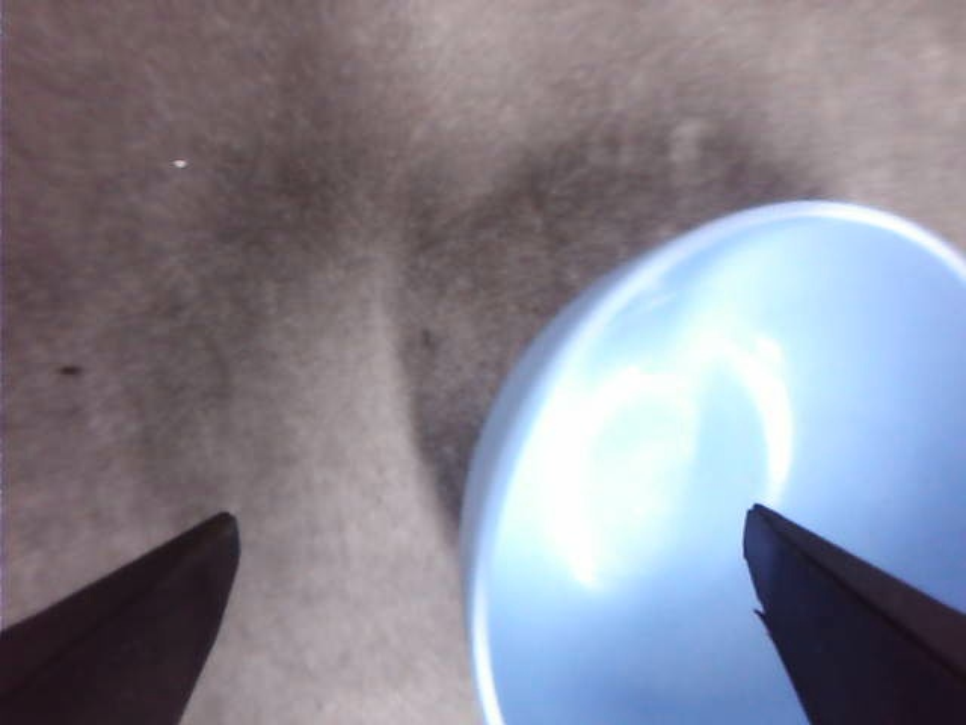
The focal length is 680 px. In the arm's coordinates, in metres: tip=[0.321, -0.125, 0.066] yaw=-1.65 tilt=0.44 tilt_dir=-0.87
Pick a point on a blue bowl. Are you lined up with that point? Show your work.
Blue bowl: at (773, 361)
Where the gripper would land: (440, 476)
Offset right in the image: about 0.089 m
Offset up in the image: about 0.026 m
Image right, in the arm's axes = (cos(yaw), sin(yaw)) = (cos(-1.65), sin(-1.65)) = (-0.079, -0.997)
Image up, in the arm's axes = (-sin(yaw), cos(yaw)) = (0.997, -0.079)
Move = offset right * image right + offset up * image up = 0.089 * (-0.079, -0.997) + 0.026 * (0.997, -0.079) = (0.019, -0.091) m
New position = tip + move = (0.321, -0.125) + (0.019, -0.091) = (0.340, -0.216) m
Distance to move = sqrt(0.019^2 + (-0.091)^2) = 0.093 m
Lined up (within 0.02 m)? 0.093 >= 0.02, so no
